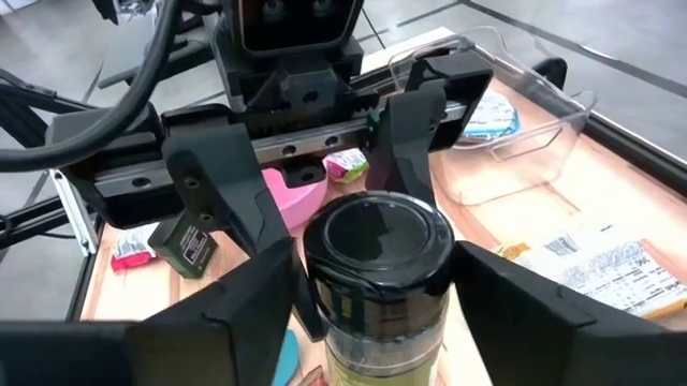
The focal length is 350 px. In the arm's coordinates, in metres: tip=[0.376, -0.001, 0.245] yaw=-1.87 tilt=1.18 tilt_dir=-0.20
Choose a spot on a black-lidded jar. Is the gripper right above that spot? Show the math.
Black-lidded jar: at (378, 237)
Spot straight below the gripper: (377, 254)
Error right in the picture ≈ 0.002 m
Error up in the picture ≈ -0.002 m
Picture right, in the arm's axes = (cos(yaw), sin(yaw)) = (cos(-1.87), sin(-1.87)) = (-0.295, -0.956)
Picture up, in the arm's axes = (-sin(yaw), cos(yaw)) = (0.956, -0.295)
Move = error right × picture right + error up × picture up = 0.002 × (-0.295, -0.956) + (-0.002) × (0.956, -0.295) = (-0.003, -0.001) m
Target = tip + move = (0.376, -0.001) + (-0.003, -0.001) = (0.373, -0.002) m
Distance to move = √((-0.003)² + (-0.001)²) = 0.003 m
Lined up (within 0.02 m)? 0.003 < 0.02, so yes
